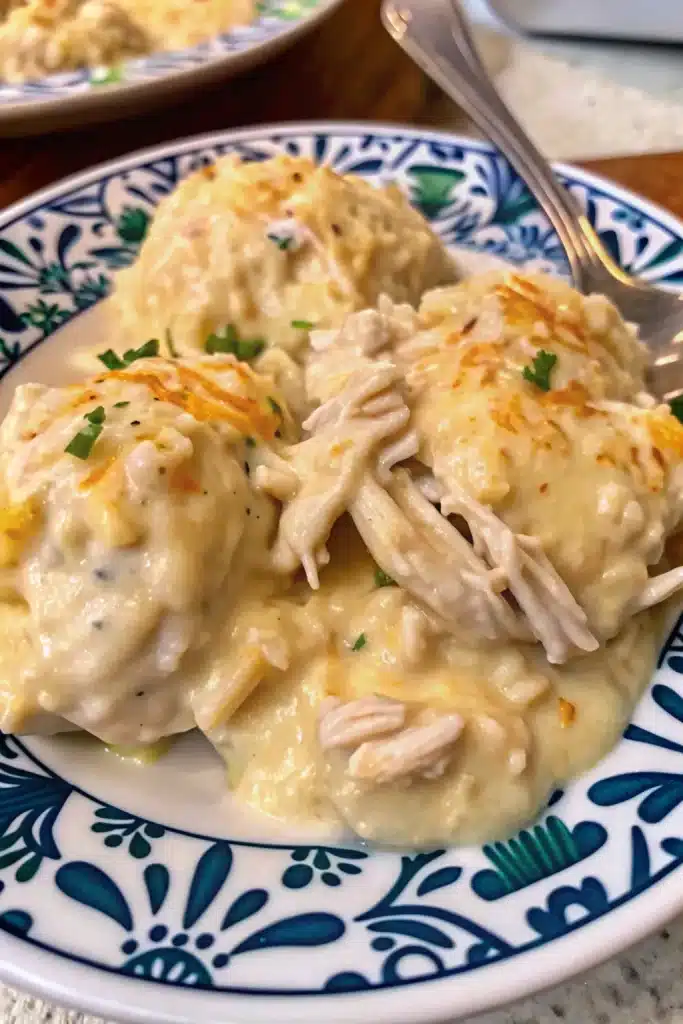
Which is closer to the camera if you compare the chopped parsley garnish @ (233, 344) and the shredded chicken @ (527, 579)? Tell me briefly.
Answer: I'd say the shredded chicken.
